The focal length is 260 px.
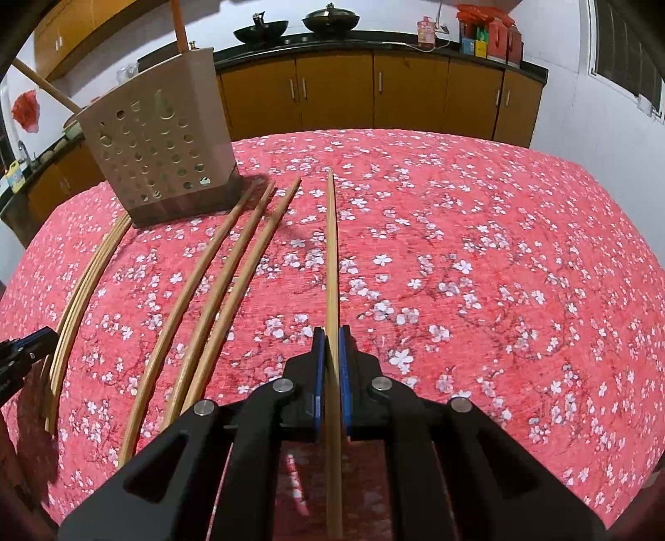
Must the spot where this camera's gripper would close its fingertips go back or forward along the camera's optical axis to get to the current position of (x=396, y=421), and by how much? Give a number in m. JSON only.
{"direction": "back", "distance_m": 0.067}

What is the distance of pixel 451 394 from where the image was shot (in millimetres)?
105

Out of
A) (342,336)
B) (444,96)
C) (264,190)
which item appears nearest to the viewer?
(342,336)

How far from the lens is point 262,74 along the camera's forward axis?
937 millimetres

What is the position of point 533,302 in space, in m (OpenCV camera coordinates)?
(0.134, 0.021, 0.131)

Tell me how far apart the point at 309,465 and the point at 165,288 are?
0.488 feet

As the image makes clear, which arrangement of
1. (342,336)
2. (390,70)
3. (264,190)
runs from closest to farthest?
(342,336), (264,190), (390,70)

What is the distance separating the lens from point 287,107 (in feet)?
3.586

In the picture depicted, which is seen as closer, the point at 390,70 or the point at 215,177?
the point at 215,177

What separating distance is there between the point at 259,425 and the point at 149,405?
0.100 metres

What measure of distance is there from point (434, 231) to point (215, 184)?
181mm

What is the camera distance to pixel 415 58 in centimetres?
90.0

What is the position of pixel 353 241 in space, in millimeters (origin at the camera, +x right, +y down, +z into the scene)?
(15, -20, 175)

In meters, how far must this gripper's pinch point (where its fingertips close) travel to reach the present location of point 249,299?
0.057

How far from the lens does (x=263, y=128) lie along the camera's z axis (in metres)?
1.164

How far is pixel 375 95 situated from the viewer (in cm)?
107.0

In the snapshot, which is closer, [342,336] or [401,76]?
[342,336]

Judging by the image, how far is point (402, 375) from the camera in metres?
0.114

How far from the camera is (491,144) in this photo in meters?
0.306

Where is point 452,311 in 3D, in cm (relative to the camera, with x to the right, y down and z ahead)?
(6.9, 2.3, 13.5)

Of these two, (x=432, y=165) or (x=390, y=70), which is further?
(x=390, y=70)

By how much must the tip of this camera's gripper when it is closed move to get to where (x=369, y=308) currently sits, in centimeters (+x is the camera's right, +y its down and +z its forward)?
(2.0, -1.6, 1.1)

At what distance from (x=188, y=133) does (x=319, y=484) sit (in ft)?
0.770

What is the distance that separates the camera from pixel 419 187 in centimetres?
21.8

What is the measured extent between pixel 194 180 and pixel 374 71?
1.231 m

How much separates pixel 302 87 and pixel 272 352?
1.295 metres

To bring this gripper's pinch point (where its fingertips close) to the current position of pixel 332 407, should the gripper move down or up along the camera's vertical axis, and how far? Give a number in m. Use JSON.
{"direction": "down", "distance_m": 0.024}
